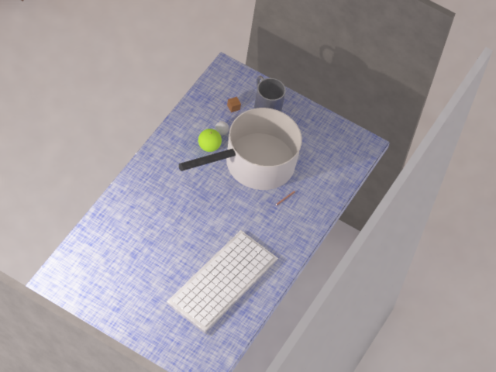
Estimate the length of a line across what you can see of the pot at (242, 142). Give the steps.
True span ≈ 19.5 cm
Opposite edges: (234, 177), (251, 109)
Span in the image = √((251 − 234)² + (177 − 109)²) = 70 px
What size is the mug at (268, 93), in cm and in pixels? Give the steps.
True span ≈ 7.7 cm
Opposite edges: (256, 92), (283, 95)
Span in the image = √((283 − 256)² + (95 − 92)²) = 27 px
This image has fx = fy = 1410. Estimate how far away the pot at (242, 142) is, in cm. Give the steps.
Depth = focal length × true span / span in the image = 1410 × 19.5 / 70 = 392.8 cm
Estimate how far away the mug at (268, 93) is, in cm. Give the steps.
Depth = focal length × true span / span in the image = 1410 × 7.7 / 27 = 402.1 cm
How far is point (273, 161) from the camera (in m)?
3.943
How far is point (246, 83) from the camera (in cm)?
409.6
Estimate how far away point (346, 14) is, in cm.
407.6
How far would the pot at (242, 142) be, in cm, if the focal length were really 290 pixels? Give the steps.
Depth = focal length × true span / span in the image = 290 × 19.5 / 70 = 80.8 cm
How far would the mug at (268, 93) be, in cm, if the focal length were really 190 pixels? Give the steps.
Depth = focal length × true span / span in the image = 190 × 7.7 / 27 = 54.2 cm
